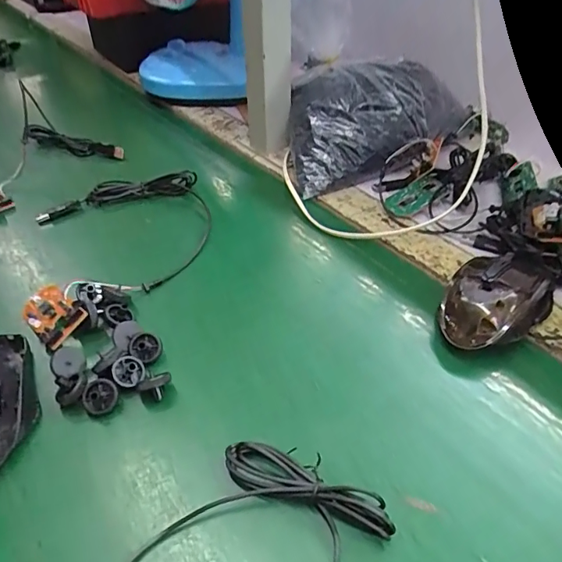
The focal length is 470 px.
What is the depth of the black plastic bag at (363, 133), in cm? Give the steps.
Edges: (293, 165), (469, 111)
Physical size ≈ 22.3 cm
Size in pixels = √((469 - 293)² + (165 - 111)²) = 184 px
Depth = focal length · physical size / size in pixels = 470 · 22.3 / 184 = 57.0 cm
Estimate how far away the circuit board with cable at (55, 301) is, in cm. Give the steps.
Edges: (23, 316), (206, 203)
Physical size ≈ 20.3 cm
Size in pixels = √((206 - 23)² + (316 - 203)²) = 215 px
Depth = focal length · physical size / size in pixels = 470 · 20.3 / 215 = 44.4 cm
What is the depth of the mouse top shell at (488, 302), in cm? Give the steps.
Edges: (437, 308), (552, 307)
Physical size ≈ 9.0 cm
Size in pixels = √((552 - 437)² + (308 - 307)²) = 115 px
Depth = focal length · physical size / size in pixels = 470 · 9.0 / 115 = 36.8 cm
